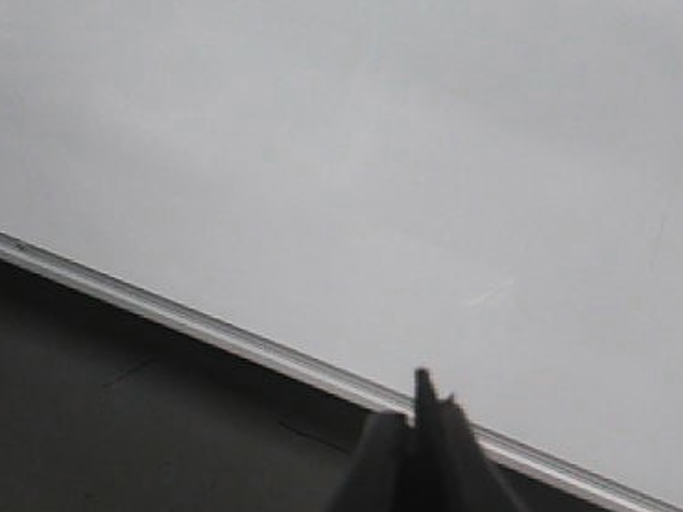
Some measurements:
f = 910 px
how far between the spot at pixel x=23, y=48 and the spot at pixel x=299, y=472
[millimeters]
Roughly 808 mm in a straight line.
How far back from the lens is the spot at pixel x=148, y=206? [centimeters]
It's roughly 53.7 cm from the lens.
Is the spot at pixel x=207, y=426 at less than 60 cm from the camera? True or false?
false
